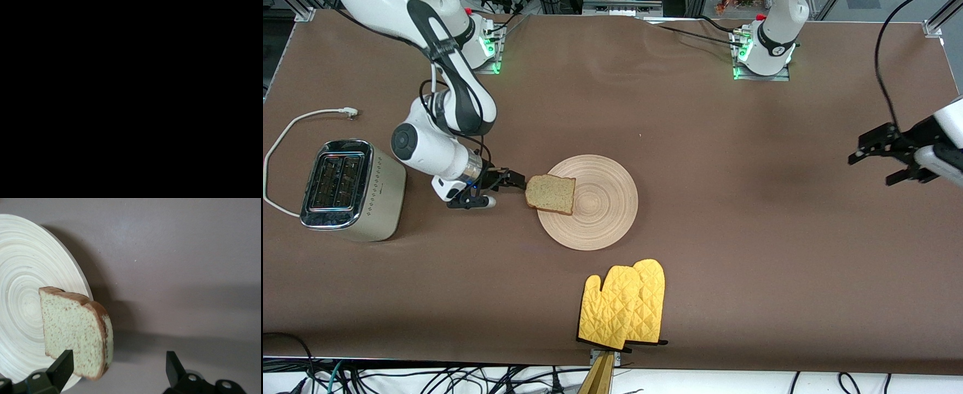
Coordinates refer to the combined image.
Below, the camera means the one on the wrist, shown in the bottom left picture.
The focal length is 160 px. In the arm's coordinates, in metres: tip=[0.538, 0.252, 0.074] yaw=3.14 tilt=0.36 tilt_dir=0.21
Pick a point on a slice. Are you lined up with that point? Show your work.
Slice: at (77, 332)
Going straight down, the gripper lands at: (141, 327)
Offset right in the image ≈ -0.068 m
Offset up in the image ≈ 0.008 m (measured in the arm's xy plane; from this camera angle, the point appears below the landing spot)
Image right, in the arm's axes = (cos(yaw), sin(yaw)) = (cos(3.14), sin(3.14)) = (-1.000, 0.002)
Image up, in the arm's axes = (-sin(yaw), cos(yaw)) = (-0.002, -1.000)
Move = offset right × image right + offset up × image up = -0.068 × (-1.000, 0.002) + 0.008 × (-0.002, -1.000) = (0.068, -0.008) m
Target = tip + move = (0.538, 0.252) + (0.068, -0.008) = (0.606, 0.244) m
Length of the move = √(0.068² + (-0.008)²) = 0.068 m
Lined up (within 0.02 m)? 0.068 ≥ 0.02, so no
